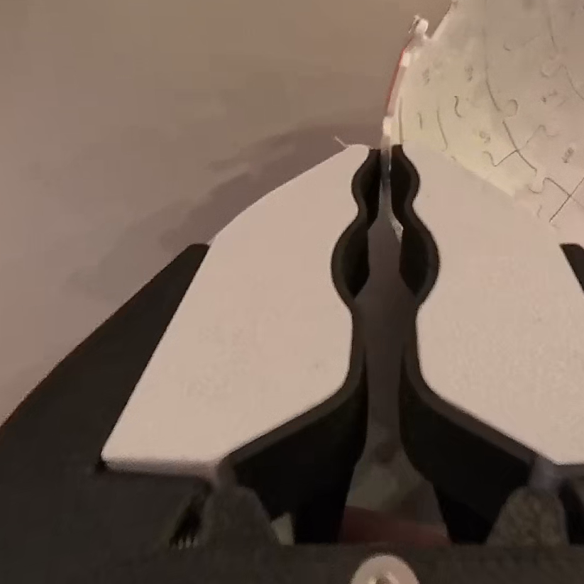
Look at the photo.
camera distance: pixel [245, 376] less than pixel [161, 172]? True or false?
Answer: true
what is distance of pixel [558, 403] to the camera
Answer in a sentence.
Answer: By my estimate, pixel [558, 403] is 6.8cm from the camera.
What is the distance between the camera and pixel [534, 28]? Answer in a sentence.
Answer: Relative to the camera, pixel [534, 28] sits at a depth of 14.7cm.
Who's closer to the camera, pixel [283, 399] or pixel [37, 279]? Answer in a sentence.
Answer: Of pixel [283, 399] and pixel [37, 279], the camera is closer to pixel [283, 399].
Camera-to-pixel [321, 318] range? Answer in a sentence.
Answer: Seen from the camera, pixel [321, 318] lies at a depth of 8.3cm.
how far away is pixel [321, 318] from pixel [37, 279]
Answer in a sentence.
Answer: A string stretched from pixel [37, 279] to pixel [321, 318] would measure 10.3cm.
